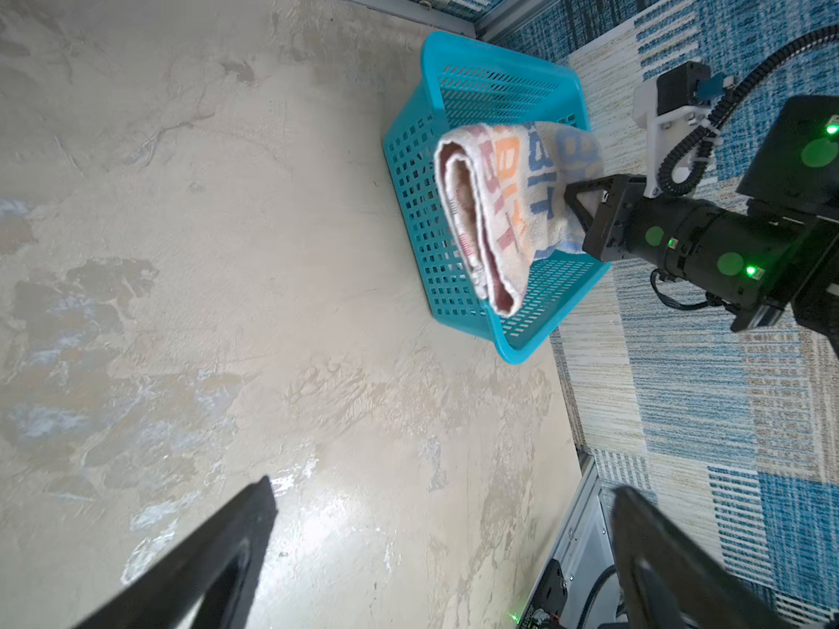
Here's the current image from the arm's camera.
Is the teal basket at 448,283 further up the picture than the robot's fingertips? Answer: Yep.
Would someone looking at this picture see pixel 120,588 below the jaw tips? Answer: Yep.
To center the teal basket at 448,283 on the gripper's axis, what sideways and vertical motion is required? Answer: To center the teal basket at 448,283 on the tool axis, the gripper moves 0.9 cm right and 4.9 cm down.
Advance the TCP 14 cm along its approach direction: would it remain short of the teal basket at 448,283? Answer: yep
